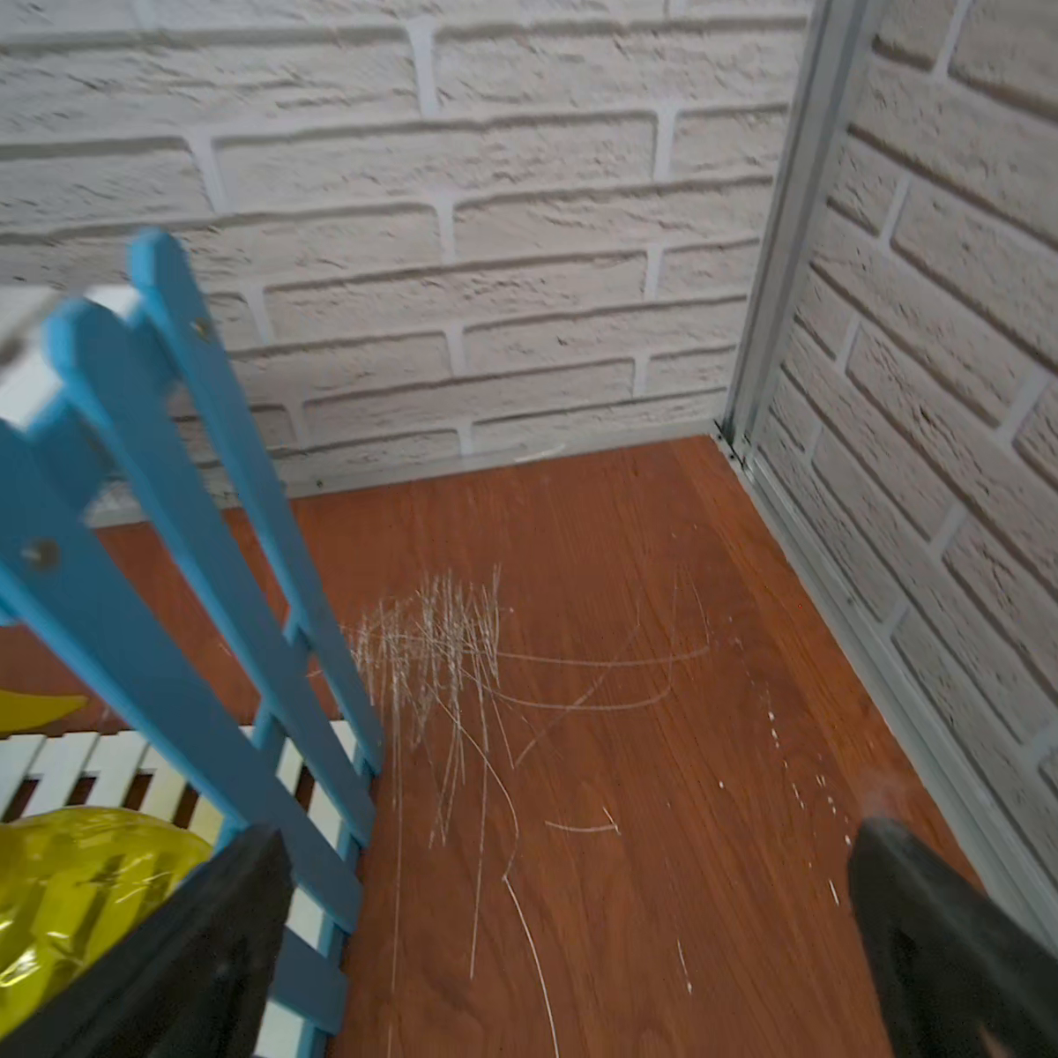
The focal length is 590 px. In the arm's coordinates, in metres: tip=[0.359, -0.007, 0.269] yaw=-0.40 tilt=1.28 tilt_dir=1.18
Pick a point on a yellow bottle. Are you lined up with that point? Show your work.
Yellow bottle: at (52, 906)
Where the gripper would land, going straight down: below the picture
Error right in the picture ≈ -0.189 m
Error up in the picture ≈ 0.030 m
Picture right, in the arm's axes = (cos(yaw), sin(yaw)) = (cos(-0.40), sin(-0.40)) = (0.921, -0.389)
Picture up, in the arm's axes = (-sin(yaw), cos(yaw)) = (0.389, 0.921)
Move = error right × picture right + error up × picture up = -0.189 × (0.921, -0.389) + 0.030 × (0.389, 0.921) = (-0.162, 0.101) m
Target = tip + move = (0.359, -0.007) + (-0.162, 0.101) = (0.197, 0.094) m
Distance to move = √((-0.162)² + 0.101²) = 0.191 m
Lined up (within 0.02 m)? 0.191 ≥ 0.02, so no
